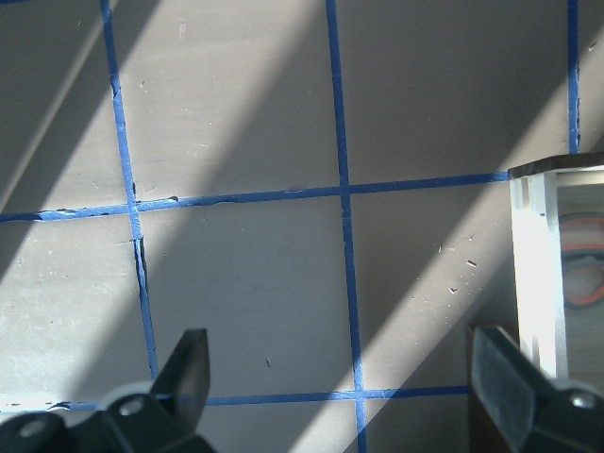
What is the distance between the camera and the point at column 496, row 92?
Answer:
0.450 metres
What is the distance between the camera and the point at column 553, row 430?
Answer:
0.084 metres
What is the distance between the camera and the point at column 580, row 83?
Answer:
0.442 metres
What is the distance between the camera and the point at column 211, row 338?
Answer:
0.505 metres
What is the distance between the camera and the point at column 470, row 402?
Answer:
0.488 metres
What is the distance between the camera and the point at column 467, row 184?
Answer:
0.463 metres
